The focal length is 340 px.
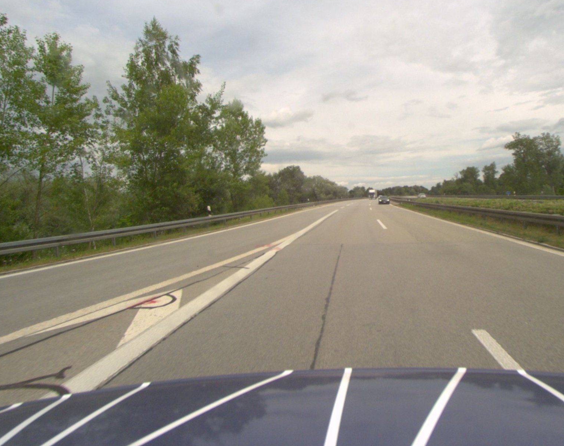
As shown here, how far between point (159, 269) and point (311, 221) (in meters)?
13.6

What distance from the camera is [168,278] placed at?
318 inches

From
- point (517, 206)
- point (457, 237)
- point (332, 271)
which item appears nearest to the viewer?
point (332, 271)

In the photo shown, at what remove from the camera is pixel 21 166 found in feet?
45.5

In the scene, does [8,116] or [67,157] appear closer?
[8,116]

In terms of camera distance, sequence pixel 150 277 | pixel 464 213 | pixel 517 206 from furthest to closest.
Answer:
pixel 464 213 > pixel 517 206 > pixel 150 277

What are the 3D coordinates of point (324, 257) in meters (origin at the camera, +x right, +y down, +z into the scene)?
(1.22, 0.93, 9.07)

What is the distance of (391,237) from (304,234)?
420cm

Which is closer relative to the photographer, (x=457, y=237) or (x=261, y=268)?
(x=261, y=268)

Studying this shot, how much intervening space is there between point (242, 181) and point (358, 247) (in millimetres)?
19931

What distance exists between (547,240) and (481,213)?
5529 mm

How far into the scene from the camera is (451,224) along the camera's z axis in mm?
15626

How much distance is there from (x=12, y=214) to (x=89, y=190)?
2780 millimetres

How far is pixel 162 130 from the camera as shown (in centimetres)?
1906

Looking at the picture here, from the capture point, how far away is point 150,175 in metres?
19.3

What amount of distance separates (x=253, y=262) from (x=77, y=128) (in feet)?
37.2

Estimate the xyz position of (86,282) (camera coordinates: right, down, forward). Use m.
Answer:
(-4.11, 1.26, 8.52)

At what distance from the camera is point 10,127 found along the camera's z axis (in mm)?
14777

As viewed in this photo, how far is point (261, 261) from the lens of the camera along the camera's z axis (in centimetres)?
906

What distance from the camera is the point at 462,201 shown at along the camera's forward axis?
1887 centimetres

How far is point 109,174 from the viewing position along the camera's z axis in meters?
15.6

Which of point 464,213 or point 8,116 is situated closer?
point 8,116

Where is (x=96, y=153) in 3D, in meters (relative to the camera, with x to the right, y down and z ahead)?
(-8.84, -3.53, 18.70)
